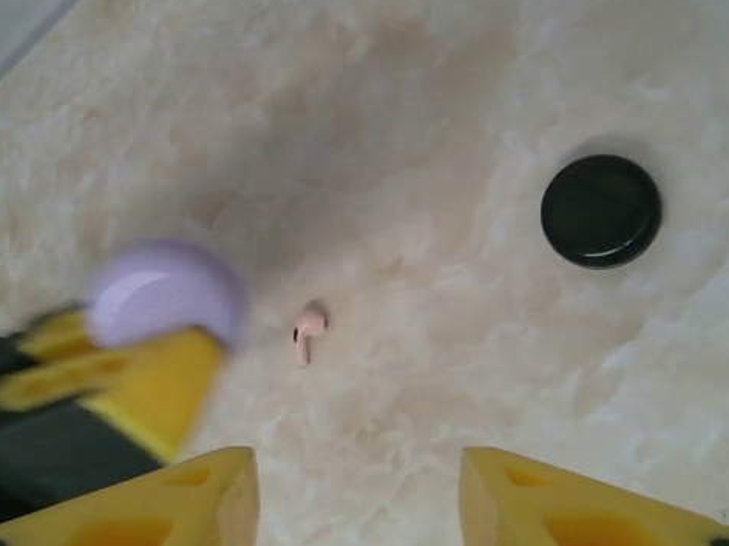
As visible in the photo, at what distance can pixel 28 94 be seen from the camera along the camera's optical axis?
1.758 feet

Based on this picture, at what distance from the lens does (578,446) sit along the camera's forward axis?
26.8cm

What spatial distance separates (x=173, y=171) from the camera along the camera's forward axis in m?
0.423

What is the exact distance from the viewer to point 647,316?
0.847ft

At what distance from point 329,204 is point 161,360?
186 mm

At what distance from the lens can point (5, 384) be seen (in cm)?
18.5

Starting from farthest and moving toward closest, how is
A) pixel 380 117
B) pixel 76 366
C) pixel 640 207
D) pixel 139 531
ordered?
pixel 380 117 → pixel 640 207 → pixel 76 366 → pixel 139 531

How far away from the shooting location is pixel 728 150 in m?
0.248

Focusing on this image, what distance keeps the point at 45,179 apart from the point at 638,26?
0.462m

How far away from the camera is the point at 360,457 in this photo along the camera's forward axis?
0.324 m

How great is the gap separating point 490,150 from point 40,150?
40.7 centimetres

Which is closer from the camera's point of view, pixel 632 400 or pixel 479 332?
pixel 632 400

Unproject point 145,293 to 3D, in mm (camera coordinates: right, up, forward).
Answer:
(-66, -6, 184)

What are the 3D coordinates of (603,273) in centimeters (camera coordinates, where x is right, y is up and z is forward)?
(10.5, 0.0, 26.9)

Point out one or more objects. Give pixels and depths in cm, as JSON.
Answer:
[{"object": "worktop", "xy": [479, 23], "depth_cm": 31.1}]

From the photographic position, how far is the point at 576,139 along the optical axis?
28.0 centimetres

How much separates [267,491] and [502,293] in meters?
0.179

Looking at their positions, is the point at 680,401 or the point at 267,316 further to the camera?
the point at 267,316
